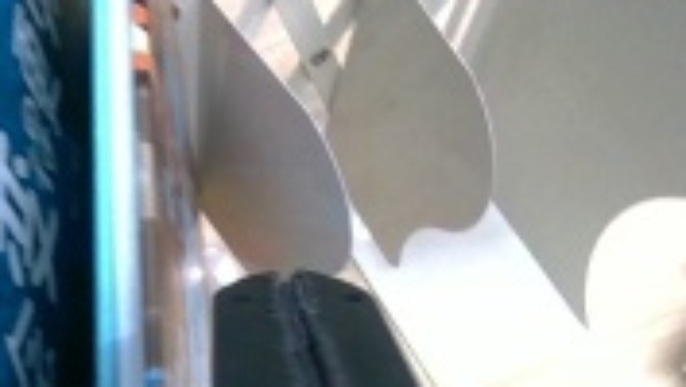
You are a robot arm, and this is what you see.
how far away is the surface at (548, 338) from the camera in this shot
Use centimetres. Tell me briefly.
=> 42.6 centimeters, roughly.
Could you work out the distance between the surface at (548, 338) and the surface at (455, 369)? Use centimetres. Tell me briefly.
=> Somewhere around 5.1 centimeters.
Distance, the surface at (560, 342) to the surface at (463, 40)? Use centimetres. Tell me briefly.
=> Straight line: 15.3 centimeters.
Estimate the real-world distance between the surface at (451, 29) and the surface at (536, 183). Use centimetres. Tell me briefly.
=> About 8.6 centimeters, straight-line.
